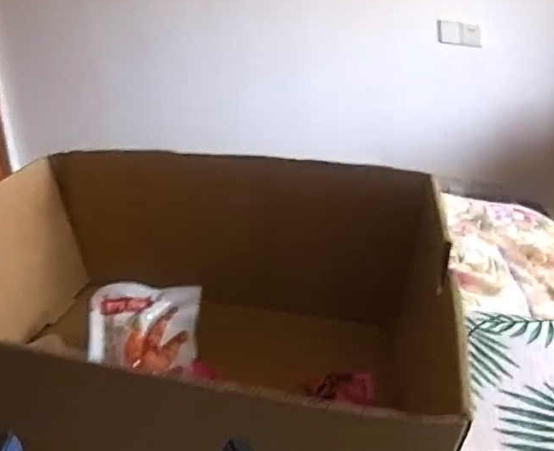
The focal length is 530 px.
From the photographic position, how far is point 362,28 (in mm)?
1877

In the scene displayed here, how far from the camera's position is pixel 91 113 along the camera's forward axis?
2.13 meters

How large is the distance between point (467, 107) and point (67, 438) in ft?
6.63

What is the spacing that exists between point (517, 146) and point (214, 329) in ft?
6.34

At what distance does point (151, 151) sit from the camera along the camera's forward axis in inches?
15.17

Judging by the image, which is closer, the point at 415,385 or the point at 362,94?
the point at 415,385

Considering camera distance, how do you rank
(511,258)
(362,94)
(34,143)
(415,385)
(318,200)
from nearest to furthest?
1. (415,385)
2. (318,200)
3. (511,258)
4. (362,94)
5. (34,143)

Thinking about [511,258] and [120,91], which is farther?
[120,91]

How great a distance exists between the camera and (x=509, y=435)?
0.30 m

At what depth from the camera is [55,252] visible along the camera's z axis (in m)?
0.40

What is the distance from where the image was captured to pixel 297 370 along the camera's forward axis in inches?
13.68

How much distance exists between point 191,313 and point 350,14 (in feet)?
5.81

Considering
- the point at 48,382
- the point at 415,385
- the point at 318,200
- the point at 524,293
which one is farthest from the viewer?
the point at 524,293

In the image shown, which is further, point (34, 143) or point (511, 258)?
point (34, 143)

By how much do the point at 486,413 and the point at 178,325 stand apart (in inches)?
8.49

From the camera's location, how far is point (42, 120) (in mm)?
2158

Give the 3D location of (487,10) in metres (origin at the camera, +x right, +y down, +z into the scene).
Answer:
(0.843, -0.813, 1.777)

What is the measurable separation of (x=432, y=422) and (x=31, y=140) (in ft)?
7.87

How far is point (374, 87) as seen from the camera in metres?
1.97

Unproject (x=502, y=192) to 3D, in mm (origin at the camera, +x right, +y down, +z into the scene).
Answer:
(945, -165, 2048)

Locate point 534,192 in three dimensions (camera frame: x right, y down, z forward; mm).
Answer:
(1094, -174, 2023)

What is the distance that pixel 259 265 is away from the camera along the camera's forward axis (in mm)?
399

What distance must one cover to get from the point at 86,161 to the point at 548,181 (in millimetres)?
2067
